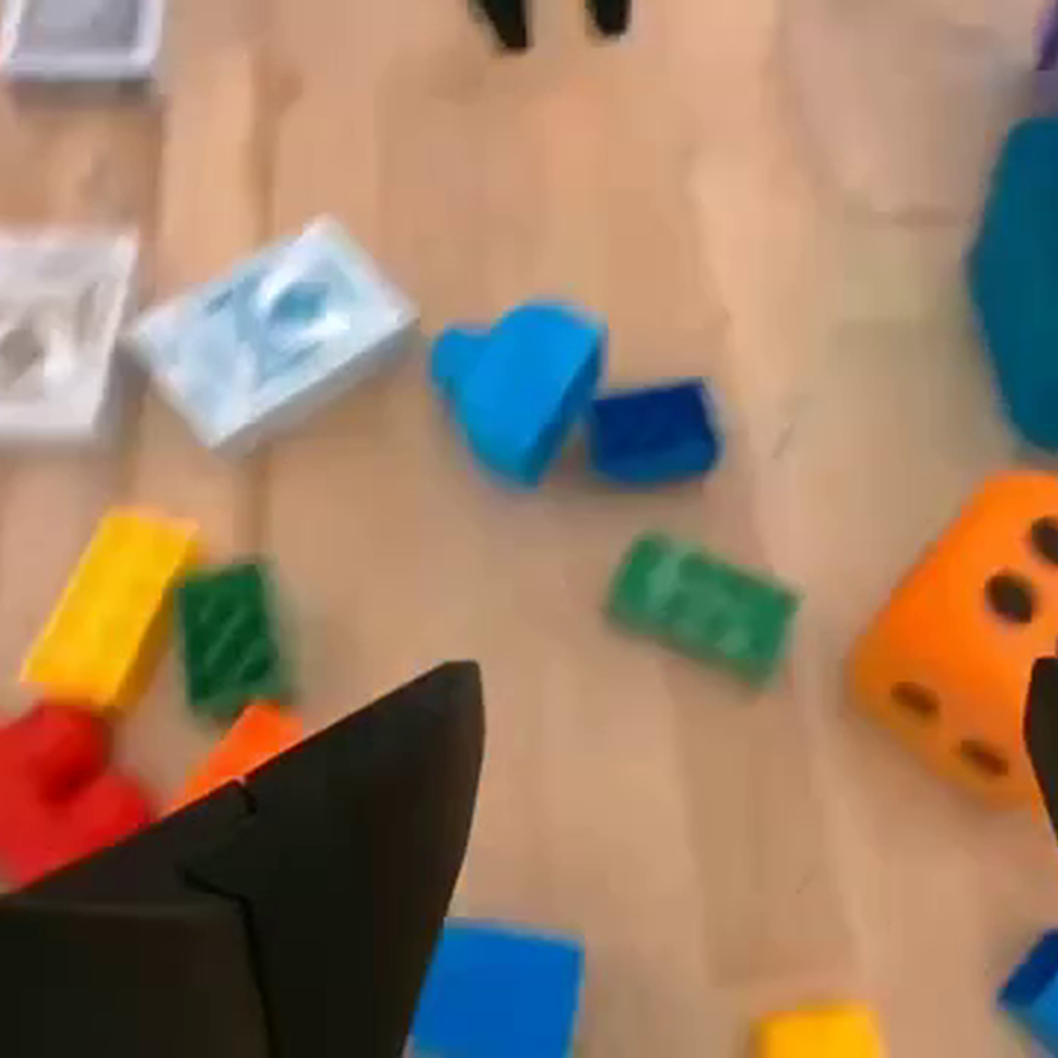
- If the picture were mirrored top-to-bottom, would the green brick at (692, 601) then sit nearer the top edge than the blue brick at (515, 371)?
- yes
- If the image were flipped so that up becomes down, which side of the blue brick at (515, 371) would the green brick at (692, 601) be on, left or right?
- right
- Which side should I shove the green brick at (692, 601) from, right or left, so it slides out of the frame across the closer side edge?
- left
